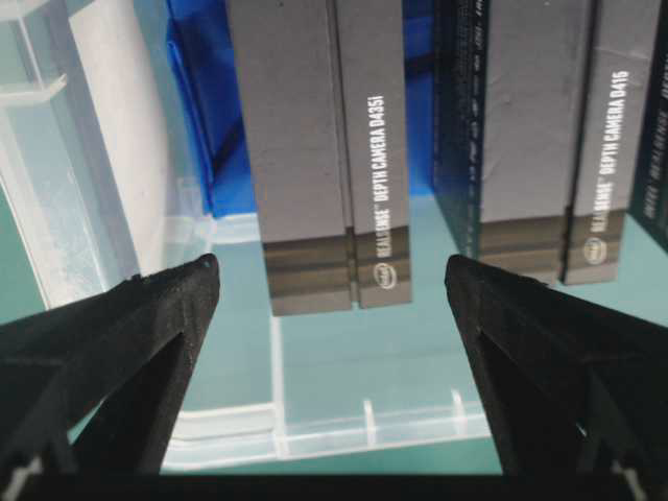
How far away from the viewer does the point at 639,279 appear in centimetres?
28.5

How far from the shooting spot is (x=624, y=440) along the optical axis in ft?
0.282

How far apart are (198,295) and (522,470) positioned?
7.6 cm

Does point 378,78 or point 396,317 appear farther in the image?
point 396,317

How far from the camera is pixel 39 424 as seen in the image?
0.087 metres

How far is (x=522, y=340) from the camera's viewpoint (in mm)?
115

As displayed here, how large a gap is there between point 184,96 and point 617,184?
0.172 meters

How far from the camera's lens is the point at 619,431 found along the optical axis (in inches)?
3.41

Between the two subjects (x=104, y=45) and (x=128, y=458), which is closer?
(x=128, y=458)

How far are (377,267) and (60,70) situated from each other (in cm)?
12.8

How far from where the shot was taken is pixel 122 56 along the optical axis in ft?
0.684

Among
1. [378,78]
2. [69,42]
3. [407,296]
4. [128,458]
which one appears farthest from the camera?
[407,296]

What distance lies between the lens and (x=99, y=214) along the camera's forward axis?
183mm

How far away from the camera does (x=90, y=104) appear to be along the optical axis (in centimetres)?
17.9

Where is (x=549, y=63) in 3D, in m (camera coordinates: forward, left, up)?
(0.210, -0.071, 0.058)

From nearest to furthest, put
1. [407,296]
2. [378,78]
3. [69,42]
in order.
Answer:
[69,42]
[378,78]
[407,296]

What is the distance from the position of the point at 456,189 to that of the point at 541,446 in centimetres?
15.7

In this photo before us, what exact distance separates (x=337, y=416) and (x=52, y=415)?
0.144 m

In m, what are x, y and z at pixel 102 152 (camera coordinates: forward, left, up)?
(0.187, 0.062, 0.026)

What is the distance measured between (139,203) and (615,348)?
161mm

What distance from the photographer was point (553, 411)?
0.129 m

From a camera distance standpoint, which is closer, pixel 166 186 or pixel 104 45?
pixel 104 45

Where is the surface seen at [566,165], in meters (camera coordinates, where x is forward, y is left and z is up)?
(0.227, -0.083, 0.027)
